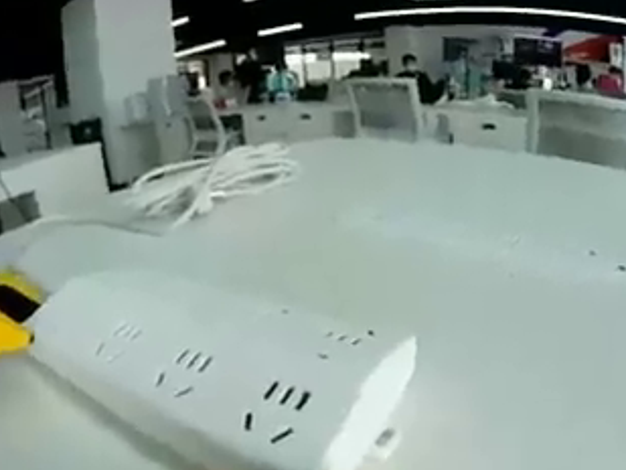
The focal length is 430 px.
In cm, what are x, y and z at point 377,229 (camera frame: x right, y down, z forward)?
(6.3, -0.6, 41.4)

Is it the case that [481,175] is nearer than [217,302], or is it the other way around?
[217,302]

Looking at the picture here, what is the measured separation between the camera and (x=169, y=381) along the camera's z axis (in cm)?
15.8

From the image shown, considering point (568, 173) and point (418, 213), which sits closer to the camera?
point (418, 213)

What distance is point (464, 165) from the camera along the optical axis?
69.6cm

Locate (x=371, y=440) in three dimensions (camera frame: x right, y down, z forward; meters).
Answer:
(0.022, 0.074, 0.141)

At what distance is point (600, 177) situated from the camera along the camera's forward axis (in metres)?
0.649

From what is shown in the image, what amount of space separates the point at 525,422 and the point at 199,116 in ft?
12.176

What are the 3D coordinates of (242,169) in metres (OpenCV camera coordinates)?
(-0.093, -0.089, 0.559)

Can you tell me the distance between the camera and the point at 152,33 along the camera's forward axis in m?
4.420

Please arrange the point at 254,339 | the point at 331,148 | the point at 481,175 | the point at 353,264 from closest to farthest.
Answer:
the point at 254,339 → the point at 353,264 → the point at 481,175 → the point at 331,148

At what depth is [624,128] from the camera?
43.40 inches

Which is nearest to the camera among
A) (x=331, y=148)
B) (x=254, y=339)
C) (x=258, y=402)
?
(x=258, y=402)

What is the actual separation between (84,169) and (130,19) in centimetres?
323.2

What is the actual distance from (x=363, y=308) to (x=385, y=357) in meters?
0.119

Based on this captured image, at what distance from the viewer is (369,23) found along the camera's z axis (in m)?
5.022

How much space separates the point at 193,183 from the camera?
495 mm

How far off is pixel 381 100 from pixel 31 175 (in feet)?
6.331

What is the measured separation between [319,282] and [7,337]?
0.694 ft

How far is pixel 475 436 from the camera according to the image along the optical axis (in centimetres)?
16.0

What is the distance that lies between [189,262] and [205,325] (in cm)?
18.6

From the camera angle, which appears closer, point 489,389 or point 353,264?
point 489,389

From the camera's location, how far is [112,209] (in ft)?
1.792
